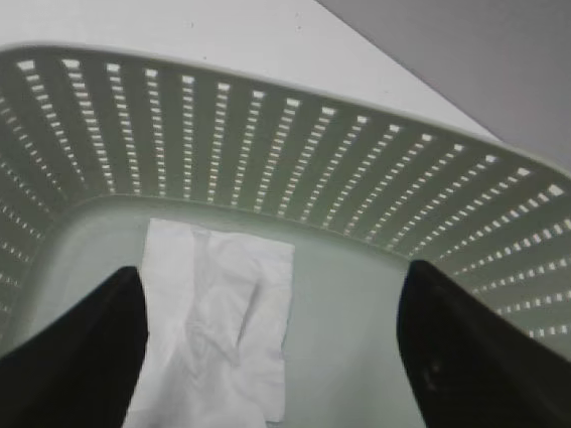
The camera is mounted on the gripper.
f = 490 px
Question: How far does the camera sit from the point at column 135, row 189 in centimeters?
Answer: 21.6 centimeters

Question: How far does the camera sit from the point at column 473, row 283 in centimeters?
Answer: 20.6 centimeters

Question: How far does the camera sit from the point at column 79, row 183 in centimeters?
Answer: 20.0 centimeters

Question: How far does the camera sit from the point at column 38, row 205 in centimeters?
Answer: 19.1 centimeters

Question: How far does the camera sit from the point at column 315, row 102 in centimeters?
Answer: 14.7 centimeters

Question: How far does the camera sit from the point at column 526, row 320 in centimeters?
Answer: 17.8 centimeters

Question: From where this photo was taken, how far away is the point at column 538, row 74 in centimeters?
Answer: 28.3 centimeters

